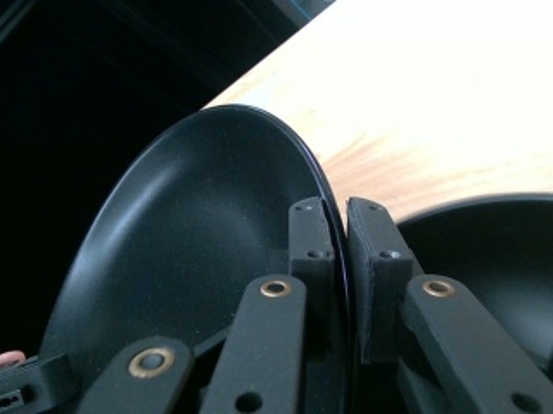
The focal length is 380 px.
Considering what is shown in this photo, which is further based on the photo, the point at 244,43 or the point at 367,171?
the point at 244,43

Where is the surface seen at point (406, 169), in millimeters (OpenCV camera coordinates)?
(82, -23, 231)

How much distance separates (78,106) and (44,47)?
19.6 centimetres

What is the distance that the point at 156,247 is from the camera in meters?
0.205

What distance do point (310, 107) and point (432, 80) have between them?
13.8 cm

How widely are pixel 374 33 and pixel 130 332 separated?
312 millimetres

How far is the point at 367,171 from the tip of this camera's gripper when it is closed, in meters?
0.159

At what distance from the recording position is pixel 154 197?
0.217m

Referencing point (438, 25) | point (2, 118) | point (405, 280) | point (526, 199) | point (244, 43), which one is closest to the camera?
point (405, 280)

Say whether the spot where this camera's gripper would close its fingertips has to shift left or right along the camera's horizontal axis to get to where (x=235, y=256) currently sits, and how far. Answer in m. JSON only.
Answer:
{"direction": "left", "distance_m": 0.035}

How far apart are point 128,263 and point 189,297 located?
0.172 ft

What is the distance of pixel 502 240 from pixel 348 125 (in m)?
0.187

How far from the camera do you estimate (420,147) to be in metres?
0.232

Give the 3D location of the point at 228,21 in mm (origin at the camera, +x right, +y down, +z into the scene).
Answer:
(-174, -691, 1407)

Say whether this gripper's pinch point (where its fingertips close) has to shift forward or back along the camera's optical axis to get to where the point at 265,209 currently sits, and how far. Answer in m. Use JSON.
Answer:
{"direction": "forward", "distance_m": 0.047}

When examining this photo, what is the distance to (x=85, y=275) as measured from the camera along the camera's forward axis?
0.740ft

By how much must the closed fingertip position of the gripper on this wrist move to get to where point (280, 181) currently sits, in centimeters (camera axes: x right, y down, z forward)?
(-1.5, -1.8, 3.7)

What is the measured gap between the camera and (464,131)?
21.2cm

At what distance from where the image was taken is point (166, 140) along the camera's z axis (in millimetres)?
214

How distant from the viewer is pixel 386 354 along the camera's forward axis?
0.249 ft

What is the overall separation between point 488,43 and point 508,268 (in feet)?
0.528

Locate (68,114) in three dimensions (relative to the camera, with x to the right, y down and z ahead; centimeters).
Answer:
(-71.5, -31.9, 133.9)

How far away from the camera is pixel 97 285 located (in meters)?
0.217

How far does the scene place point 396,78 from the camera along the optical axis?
282 mm

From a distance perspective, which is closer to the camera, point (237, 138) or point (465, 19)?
point (237, 138)

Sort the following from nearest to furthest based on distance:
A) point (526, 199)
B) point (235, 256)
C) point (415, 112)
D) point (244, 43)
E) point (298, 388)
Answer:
point (298, 388), point (526, 199), point (235, 256), point (415, 112), point (244, 43)

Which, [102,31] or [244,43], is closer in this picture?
[102,31]
